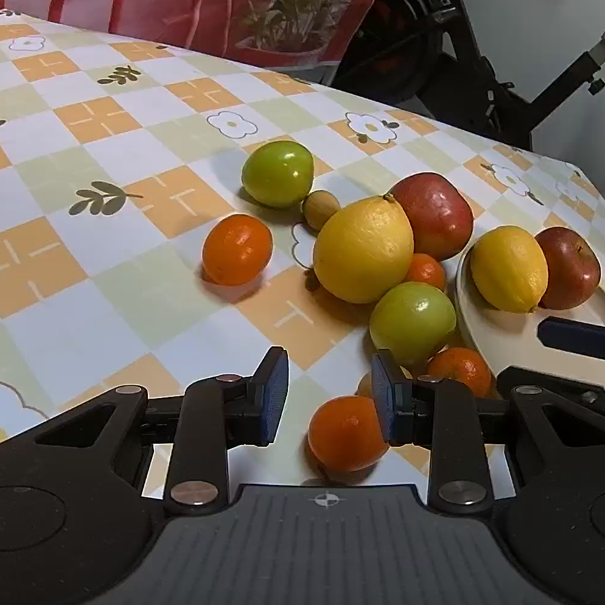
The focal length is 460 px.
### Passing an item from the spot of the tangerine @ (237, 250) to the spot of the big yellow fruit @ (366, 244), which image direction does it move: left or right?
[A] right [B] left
A

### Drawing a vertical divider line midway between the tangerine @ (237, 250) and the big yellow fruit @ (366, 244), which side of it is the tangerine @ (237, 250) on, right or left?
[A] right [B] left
B

